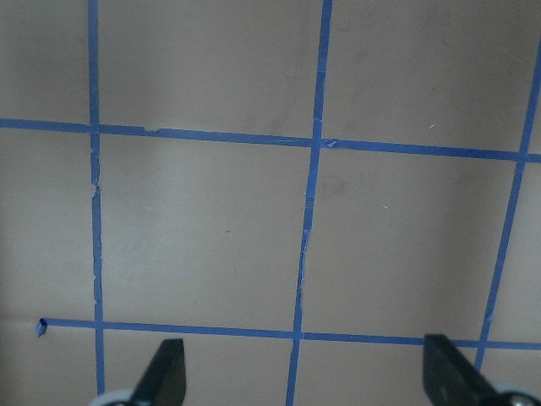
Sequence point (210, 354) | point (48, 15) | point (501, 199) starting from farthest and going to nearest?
point (210, 354), point (501, 199), point (48, 15)

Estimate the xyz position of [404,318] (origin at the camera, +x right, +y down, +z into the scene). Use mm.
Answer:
(163, 140, 481)

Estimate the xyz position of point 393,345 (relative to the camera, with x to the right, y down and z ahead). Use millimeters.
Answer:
(152, 176, 489)

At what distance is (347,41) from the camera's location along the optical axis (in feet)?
1.355

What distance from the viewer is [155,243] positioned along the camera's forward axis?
45.5 cm

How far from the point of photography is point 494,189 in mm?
450

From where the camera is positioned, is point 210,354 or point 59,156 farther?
point 210,354

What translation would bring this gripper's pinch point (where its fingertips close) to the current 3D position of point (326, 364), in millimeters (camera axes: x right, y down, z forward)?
(57, 143, 332)

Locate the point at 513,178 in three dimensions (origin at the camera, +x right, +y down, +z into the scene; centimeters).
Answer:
(27.7, -2.9, 44.8)

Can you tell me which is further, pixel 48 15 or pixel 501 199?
pixel 501 199

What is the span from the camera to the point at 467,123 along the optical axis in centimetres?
43.3

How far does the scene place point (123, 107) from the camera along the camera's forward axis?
42.3 centimetres

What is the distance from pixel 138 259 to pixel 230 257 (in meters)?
0.108

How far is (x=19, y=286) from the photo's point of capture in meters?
0.463

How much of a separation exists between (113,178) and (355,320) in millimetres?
331

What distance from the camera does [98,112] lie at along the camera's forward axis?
423mm

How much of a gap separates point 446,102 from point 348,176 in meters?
0.132

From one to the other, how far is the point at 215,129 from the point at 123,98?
0.102 metres

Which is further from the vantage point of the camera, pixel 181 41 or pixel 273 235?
pixel 273 235

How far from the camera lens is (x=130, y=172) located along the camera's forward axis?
1.435 ft

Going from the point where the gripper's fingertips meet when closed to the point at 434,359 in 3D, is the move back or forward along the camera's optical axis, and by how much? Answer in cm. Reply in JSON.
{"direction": "back", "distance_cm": 2.6}

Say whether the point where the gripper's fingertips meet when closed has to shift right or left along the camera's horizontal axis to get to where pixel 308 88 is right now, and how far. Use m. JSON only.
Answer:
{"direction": "right", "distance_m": 0.027}

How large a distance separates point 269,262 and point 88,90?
10.80 inches

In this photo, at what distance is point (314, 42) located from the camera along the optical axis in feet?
1.353

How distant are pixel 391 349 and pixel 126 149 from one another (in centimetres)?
39.8

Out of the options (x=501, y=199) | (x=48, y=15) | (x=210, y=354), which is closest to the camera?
(x=48, y=15)

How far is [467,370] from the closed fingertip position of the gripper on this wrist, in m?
0.064
